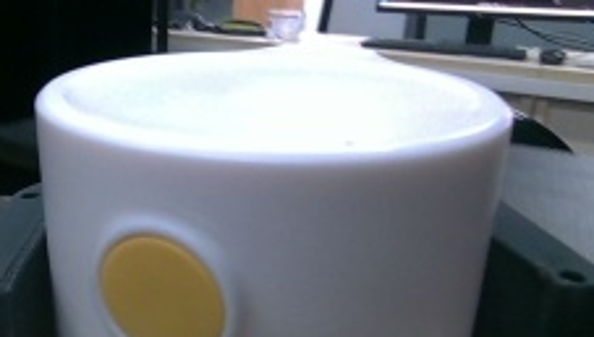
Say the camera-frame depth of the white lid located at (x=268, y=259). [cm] ~5.6 cm.
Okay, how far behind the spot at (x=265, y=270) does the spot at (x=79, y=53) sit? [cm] ~155.4 cm.
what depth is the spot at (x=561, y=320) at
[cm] ~7.7 cm.
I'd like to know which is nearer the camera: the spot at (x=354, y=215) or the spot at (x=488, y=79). The spot at (x=354, y=215).
